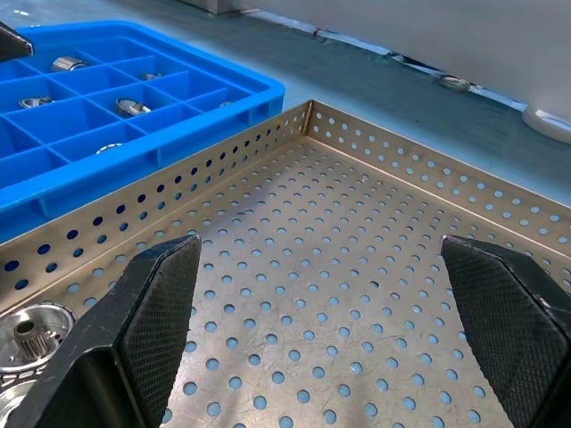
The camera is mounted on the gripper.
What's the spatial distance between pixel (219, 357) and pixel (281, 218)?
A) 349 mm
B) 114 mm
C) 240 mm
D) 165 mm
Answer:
B
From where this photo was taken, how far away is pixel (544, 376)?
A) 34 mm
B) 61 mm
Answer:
B
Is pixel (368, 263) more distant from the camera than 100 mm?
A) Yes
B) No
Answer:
A
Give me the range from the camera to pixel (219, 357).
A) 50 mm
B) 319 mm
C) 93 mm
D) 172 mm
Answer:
D
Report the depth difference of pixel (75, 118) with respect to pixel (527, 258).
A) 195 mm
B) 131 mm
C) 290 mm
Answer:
A
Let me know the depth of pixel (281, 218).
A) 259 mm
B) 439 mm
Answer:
A
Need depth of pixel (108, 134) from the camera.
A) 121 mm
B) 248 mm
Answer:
B
